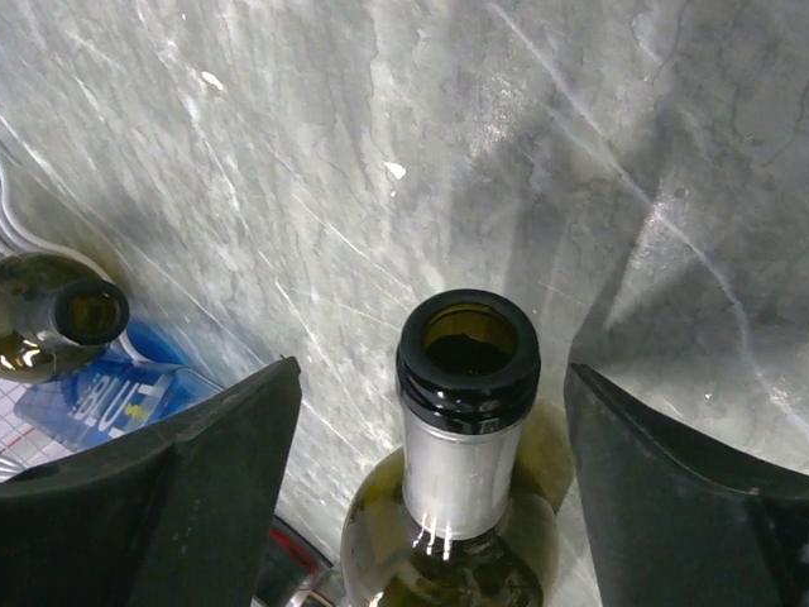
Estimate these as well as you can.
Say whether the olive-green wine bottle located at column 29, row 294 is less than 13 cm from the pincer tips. no
